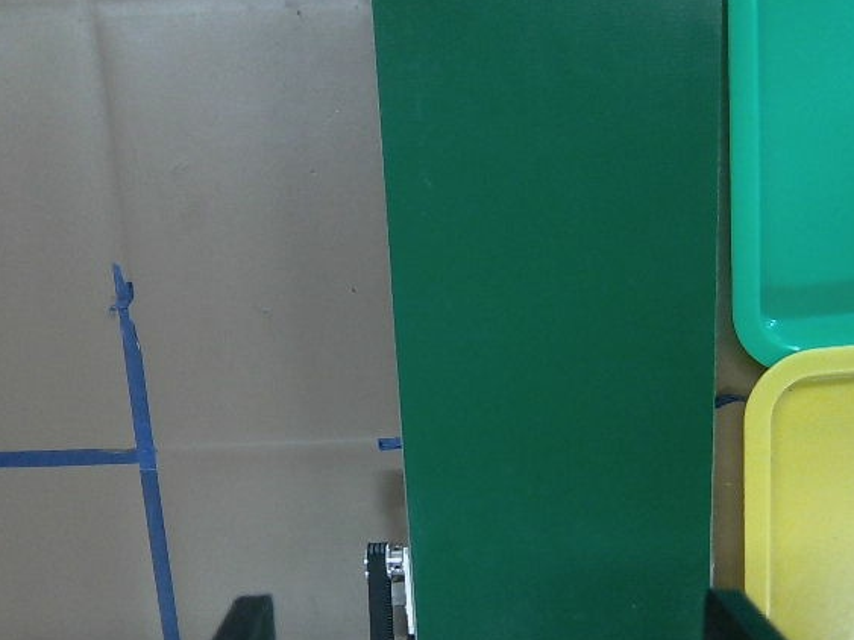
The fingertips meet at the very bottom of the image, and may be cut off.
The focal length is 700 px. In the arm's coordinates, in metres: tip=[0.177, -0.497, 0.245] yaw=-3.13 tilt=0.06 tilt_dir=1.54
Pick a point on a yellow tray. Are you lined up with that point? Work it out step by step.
Yellow tray: pixel (830, 419)
Where the gripper would land: (461, 421)
Offset right in the picture ~ 0.213 m
Offset up in the picture ~ -0.019 m
Picture right, in the arm's axes = (cos(yaw), sin(yaw)) = (cos(-3.13), sin(-3.13)) = (-1.000, -0.012)
Picture up, in the arm's axes = (-sin(yaw), cos(yaw)) = (0.012, -1.000)
Move = offset right * picture right + offset up * picture up = 0.213 * (-1.000, -0.012) + (-0.019) * (0.012, -1.000) = (-0.213, 0.016) m
New position = tip + move = (0.177, -0.497) + (-0.213, 0.016) = (-0.036, -0.481) m
Distance to move = sqrt((-0.213)**2 + 0.016**2) = 0.214 m
Lined up (within 0.02 m)? 0.214 >= 0.02, so no
